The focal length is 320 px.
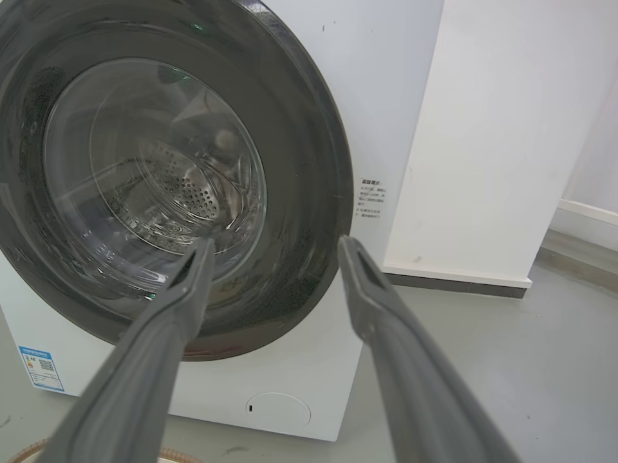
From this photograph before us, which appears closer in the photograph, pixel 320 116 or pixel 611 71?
pixel 320 116

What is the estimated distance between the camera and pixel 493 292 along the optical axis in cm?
112.9

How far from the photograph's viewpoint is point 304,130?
31.9cm

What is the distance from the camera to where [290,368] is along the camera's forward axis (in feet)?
1.680

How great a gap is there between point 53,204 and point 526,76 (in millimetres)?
1074

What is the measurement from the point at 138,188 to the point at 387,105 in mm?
354

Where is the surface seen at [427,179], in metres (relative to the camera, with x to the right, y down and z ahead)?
(0.343, -0.155, 0.975)

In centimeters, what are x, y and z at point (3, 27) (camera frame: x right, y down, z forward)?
(-32.8, -22.2, 28.9)

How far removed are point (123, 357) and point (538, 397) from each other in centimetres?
95.1

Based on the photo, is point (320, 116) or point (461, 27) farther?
point (461, 27)

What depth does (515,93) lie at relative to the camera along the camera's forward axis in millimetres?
869

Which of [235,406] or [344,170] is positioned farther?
[235,406]

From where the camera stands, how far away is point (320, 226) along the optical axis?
35.6 cm

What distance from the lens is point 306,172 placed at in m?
0.339

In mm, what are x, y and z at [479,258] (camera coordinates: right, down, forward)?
(543, 87, 1083)

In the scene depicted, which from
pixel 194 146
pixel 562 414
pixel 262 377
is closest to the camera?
pixel 194 146

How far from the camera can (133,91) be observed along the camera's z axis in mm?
361

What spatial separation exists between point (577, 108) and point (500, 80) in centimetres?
22.1

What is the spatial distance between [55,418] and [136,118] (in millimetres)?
600

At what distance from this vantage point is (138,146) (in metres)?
0.412

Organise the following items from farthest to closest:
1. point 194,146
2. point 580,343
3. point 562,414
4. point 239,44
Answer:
point 580,343, point 562,414, point 194,146, point 239,44

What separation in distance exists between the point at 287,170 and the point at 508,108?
0.811 m

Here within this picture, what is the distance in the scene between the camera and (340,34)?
31.8 cm
